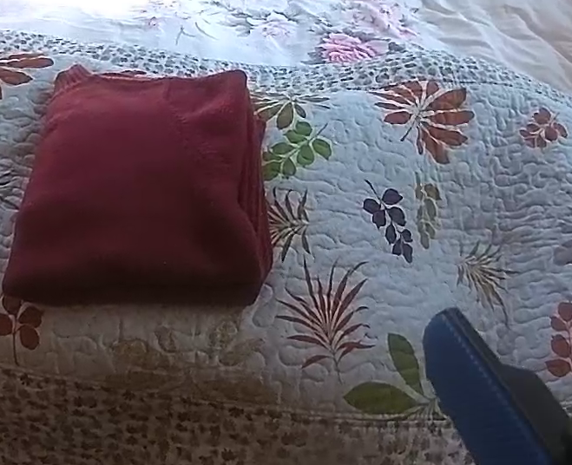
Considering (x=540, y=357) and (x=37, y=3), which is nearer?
(x=540, y=357)

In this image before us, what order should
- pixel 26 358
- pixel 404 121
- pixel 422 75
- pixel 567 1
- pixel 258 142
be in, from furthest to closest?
1. pixel 567 1
2. pixel 422 75
3. pixel 404 121
4. pixel 258 142
5. pixel 26 358

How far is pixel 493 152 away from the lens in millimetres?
699

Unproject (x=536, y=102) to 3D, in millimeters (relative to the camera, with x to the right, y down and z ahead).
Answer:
(391, -185, 737)

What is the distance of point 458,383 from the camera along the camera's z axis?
0.11 m

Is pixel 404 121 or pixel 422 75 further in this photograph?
pixel 422 75

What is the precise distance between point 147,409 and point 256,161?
0.853ft

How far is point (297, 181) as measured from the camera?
55.7 centimetres

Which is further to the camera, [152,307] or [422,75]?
[422,75]

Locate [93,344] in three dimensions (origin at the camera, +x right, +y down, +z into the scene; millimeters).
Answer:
(-169, 104, 449)

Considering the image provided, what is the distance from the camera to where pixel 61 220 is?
0.45 meters

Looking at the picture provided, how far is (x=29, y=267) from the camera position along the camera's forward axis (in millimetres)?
439

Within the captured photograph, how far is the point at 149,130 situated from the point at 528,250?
0.47 m

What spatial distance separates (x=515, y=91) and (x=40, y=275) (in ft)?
2.29

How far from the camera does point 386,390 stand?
47.6cm

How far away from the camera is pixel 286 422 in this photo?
46.5 cm

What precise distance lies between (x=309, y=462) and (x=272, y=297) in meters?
0.16

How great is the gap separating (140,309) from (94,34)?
34.48 inches

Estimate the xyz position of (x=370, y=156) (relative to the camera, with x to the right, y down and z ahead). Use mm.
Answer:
(98, -86, 608)

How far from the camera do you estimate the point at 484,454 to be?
0.302 ft

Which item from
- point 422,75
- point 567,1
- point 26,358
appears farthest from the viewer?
point 567,1

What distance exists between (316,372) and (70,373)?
0.22m

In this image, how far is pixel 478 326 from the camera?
589 millimetres
